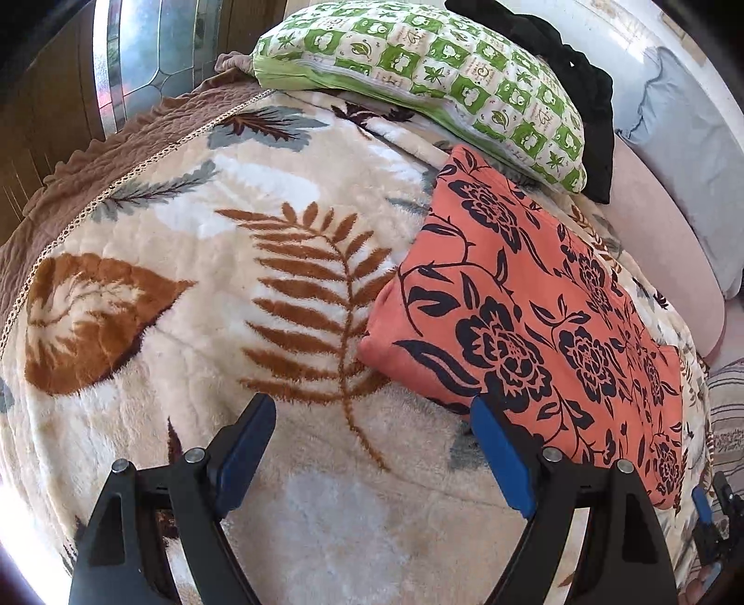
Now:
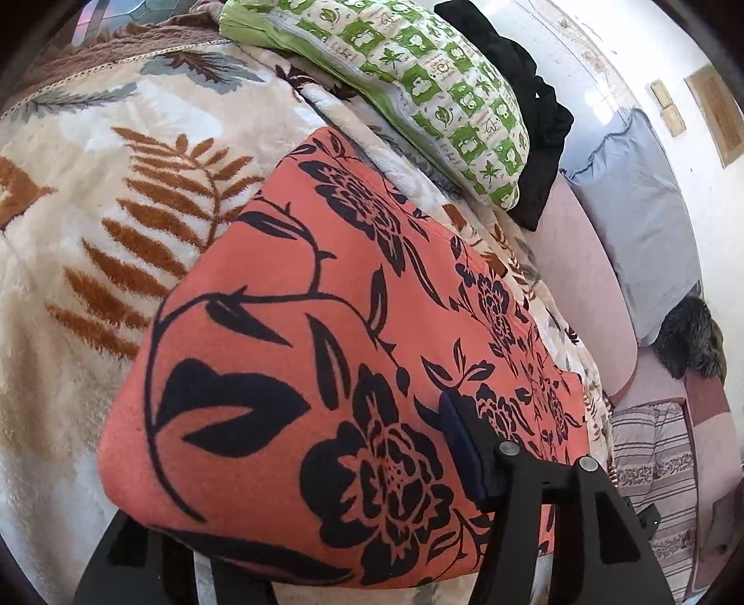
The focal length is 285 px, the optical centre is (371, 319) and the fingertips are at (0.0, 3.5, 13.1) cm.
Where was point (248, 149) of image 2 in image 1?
[349, 205]
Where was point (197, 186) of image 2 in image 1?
[323, 253]
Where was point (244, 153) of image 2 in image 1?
[349, 211]
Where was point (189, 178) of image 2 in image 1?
[313, 247]
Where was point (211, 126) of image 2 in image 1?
[306, 188]
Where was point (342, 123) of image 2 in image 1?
[416, 150]
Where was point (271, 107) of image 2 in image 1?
[348, 153]
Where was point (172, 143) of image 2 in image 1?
[280, 214]
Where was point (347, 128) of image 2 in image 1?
[421, 154]
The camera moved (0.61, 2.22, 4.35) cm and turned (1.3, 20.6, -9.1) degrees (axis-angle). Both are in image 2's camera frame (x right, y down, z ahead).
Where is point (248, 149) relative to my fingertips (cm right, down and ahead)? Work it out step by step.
In image 1: (349, 205)
Lens distortion: too large to triangulate
Depth ≈ 16.0 cm
Right of the camera ≈ -8.6 cm
Down from the camera ≈ -11.9 cm
From the fingertips = (right, down, depth) − fingertips = (-8.6, -11.9, 16.0) − (0.0, 3.5, 13.1) = (-8.6, -15.4, 2.9) cm
Between the fingers? no
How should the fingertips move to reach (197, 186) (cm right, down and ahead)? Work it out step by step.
In image 1: (323, 253)
Lens distortion: too large to triangulate
Depth ≈ 12.3 cm
Right of the camera ≈ -9.6 cm
Down from the camera ≈ -7.3 cm
From the fingertips = (right, down, depth) − fingertips = (-9.6, -7.3, 12.3) − (0.0, 3.5, 13.1) = (-9.6, -10.8, -0.8) cm
Between the fingers? no
